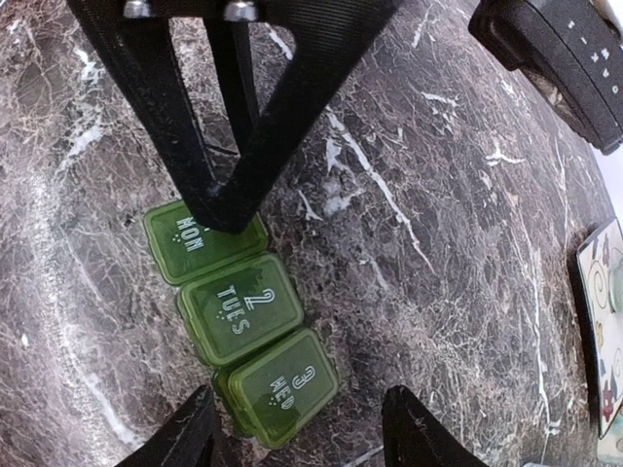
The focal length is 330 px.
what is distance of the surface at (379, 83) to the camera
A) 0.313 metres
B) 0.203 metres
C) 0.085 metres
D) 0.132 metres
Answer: B)
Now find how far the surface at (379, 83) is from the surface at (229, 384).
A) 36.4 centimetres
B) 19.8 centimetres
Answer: B)
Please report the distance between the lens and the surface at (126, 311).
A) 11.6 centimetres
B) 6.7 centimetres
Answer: A)
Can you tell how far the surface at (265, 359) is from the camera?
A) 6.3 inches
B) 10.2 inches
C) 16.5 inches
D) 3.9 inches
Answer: D)
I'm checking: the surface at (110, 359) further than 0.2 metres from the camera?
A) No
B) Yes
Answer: A)
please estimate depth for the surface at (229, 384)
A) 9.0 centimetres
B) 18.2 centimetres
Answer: A)
